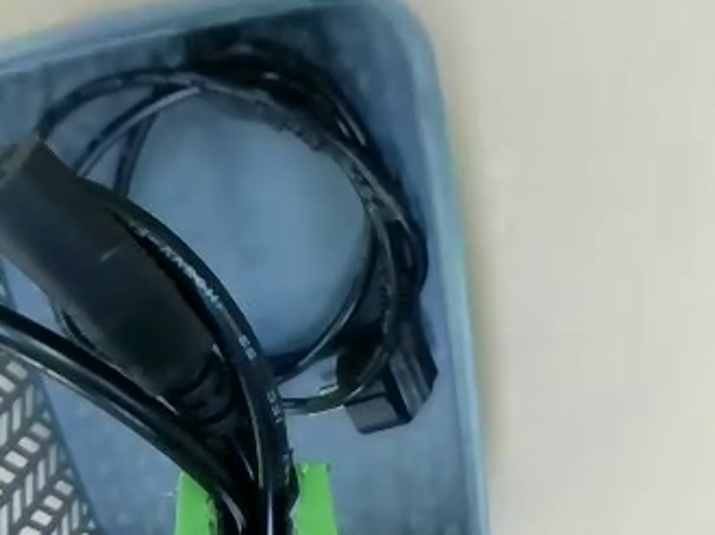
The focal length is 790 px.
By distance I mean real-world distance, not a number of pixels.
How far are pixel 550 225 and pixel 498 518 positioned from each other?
0.490ft

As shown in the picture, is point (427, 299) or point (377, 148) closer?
point (377, 148)

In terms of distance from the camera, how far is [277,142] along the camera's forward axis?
1.010 ft

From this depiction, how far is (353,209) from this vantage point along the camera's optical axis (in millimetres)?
315

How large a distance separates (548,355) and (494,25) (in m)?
0.139

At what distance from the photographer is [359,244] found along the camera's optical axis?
1.049ft

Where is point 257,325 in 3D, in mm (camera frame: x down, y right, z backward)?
(25, -43, -340)

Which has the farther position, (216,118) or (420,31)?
(216,118)

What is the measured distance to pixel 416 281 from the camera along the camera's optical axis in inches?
12.21

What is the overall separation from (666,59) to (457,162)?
0.300 feet

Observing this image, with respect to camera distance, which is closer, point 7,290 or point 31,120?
point 31,120

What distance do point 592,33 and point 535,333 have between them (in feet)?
0.412

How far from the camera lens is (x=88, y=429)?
37.5 centimetres

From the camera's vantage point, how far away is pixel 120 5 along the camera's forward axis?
29.5 cm

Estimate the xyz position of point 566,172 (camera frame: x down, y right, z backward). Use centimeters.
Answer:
(-3.7, 8.2, -30.1)

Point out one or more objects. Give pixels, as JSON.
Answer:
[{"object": "coiled black cable", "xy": [61, 357]}]

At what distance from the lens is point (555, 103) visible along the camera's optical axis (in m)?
0.291

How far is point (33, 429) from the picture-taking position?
35.5cm
